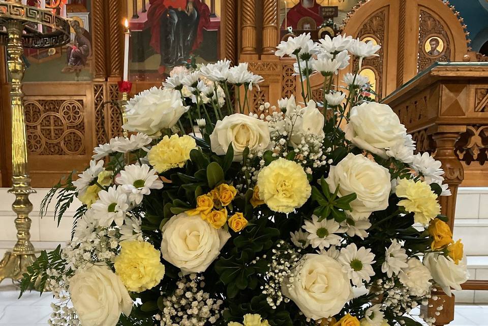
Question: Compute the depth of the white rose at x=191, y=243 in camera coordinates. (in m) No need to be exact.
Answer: The white rose at x=191, y=243 has a depth from the camera of 0.60 m.

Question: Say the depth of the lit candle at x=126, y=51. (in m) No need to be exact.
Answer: The z-distance from the camera to the lit candle at x=126, y=51 is 2.05 m.

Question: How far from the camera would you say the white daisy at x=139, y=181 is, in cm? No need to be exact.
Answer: In camera coordinates, the white daisy at x=139, y=181 has a depth of 63 cm.

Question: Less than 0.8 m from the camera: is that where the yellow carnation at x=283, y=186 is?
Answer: yes

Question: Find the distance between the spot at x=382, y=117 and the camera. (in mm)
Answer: Along the camera's viewing axis, the spot at x=382, y=117 is 657 mm out.

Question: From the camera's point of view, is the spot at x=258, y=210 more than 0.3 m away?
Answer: yes

